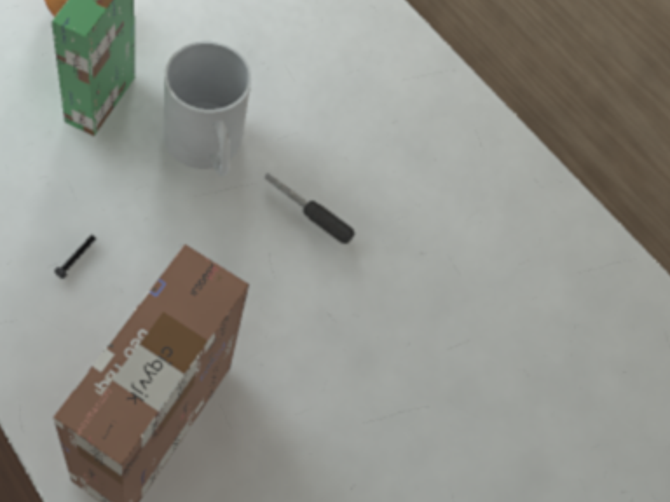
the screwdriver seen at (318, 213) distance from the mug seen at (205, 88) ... 19 cm
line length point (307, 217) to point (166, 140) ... 17 cm
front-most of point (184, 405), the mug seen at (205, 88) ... Point (184, 405)
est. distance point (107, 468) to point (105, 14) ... 42 cm
